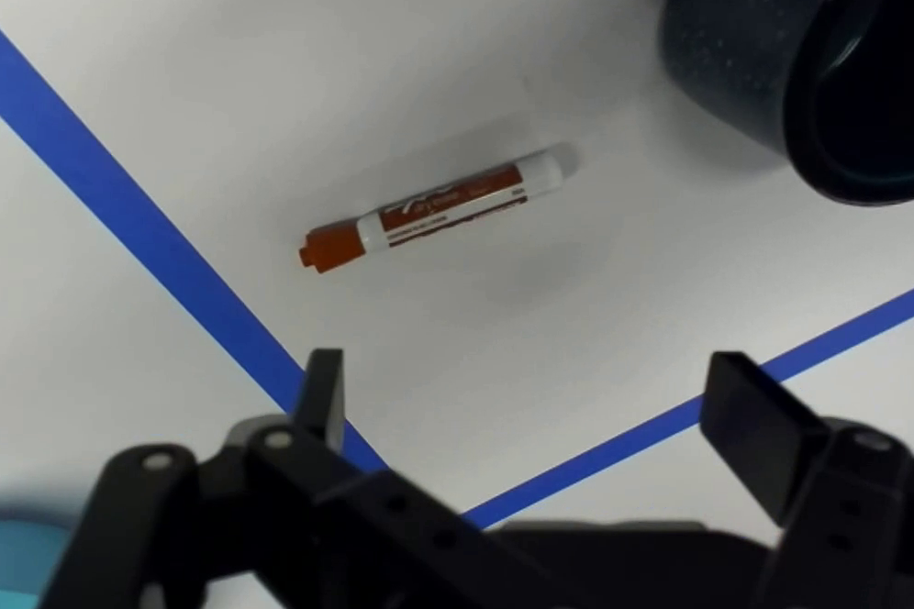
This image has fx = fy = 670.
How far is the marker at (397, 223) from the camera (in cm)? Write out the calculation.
Real span ≈ 12.1 cm
Edge pixels: (300, 257), (560, 167)
Span in the image = √((560 − 300)² + (257 − 167)²) = 275 px
Depth = focal length × real span / span in the image = 670 × 12.1 / 275 = 29.5 cm
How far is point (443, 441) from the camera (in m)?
0.393
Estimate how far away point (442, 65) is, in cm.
27.1
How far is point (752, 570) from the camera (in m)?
0.088
